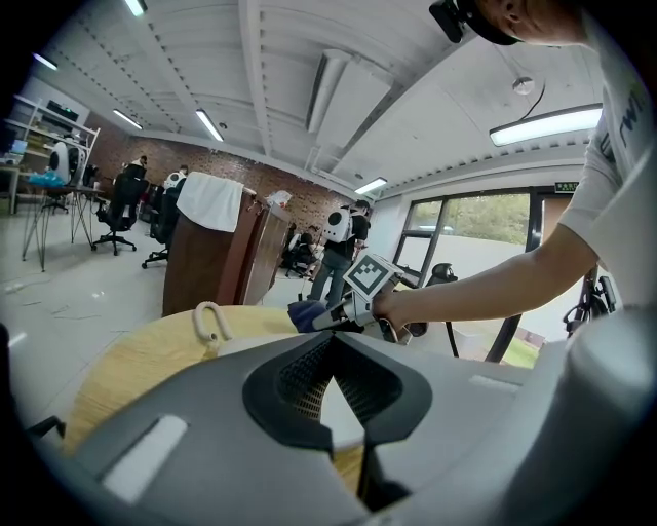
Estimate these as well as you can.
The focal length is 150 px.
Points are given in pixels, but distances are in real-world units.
Input: How long would a straight line from pixel (411, 230) to pixel (295, 119) be?
Output: Just about 3.21 meters.
Input: How far from pixel (322, 136) is pixel (313, 297)?
Output: Roughly 2.48 meters.
Input: Checking: how far is pixel (322, 136) from my camera right now?
Output: 2.10 meters, roughly.
Input: Work out whether pixel (411, 230) or pixel (268, 264) is the more distant one.
Output: Pixel (411, 230).
Input: Depth of pixel (401, 323) from the viewer?
Output: The depth is 0.22 meters.
